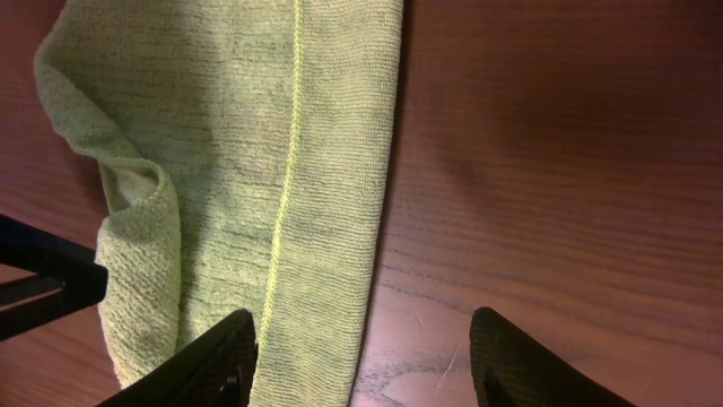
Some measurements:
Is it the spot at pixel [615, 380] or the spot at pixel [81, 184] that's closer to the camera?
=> The spot at pixel [615, 380].
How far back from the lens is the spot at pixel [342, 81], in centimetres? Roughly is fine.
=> 18 centimetres.
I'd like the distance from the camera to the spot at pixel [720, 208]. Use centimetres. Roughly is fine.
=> 15 centimetres.
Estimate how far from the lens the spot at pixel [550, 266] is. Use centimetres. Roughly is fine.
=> 17 centimetres.
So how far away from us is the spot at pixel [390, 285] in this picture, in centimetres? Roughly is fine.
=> 19 centimetres.
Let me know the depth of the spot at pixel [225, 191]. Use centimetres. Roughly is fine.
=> 21 centimetres.
